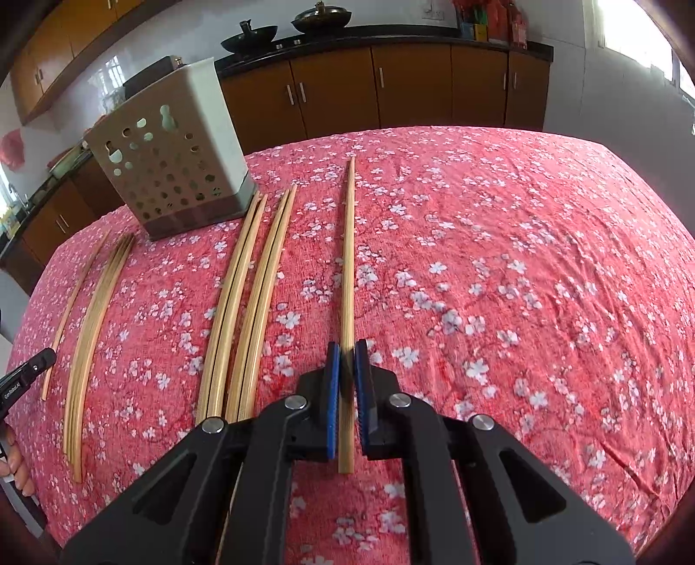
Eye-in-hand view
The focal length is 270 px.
Q1. Okay, how far behind the spot at column 175, row 83 does the spot at column 214, row 184 sit?
A1. 7.7cm

Q2. the spot at column 494, row 75 vs the spot at column 311, row 179, which is further away
A2. the spot at column 494, row 75

Q3. Say which is nearer to the lens: the spot at column 532, row 370 or the spot at column 325, row 395.
A3. the spot at column 325, row 395

